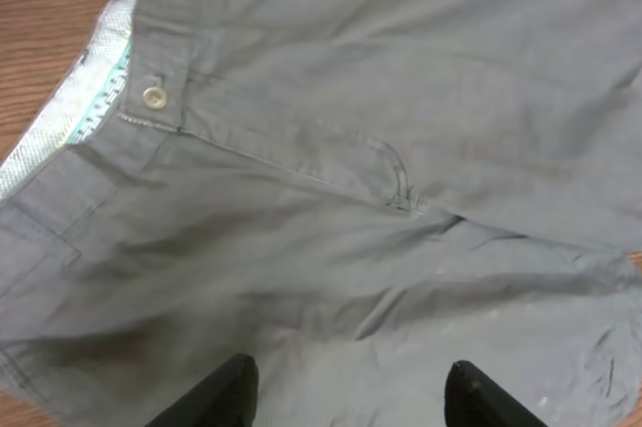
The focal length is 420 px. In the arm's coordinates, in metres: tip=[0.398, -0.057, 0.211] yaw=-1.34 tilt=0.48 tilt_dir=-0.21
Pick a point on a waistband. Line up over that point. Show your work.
Waistband: pixel (109, 123)
Going straight down, the gripper lands at: (289, 265)
Error right in the picture ≈ -0.118 m
Error up in the picture ≈ 0.094 m
Picture right, in the arm's axes = (cos(yaw), sin(yaw)) = (cos(-1.34), sin(-1.34)) = (0.229, -0.973)
Picture up, in the arm's axes = (-sin(yaw), cos(yaw)) = (0.973, 0.229)
Move = error right × picture right + error up × picture up = -0.118 × (0.229, -0.973) + 0.094 × (0.973, 0.229) = (0.064, 0.136) m
Goal = tip + move = (0.398, -0.057) + (0.064, 0.136) = (0.462, 0.079) m
Length of the move = √(0.064² + 0.136²) = 0.150 m
Lined up before moving (within 0.02 m)? 0.150 ≥ 0.02, so no
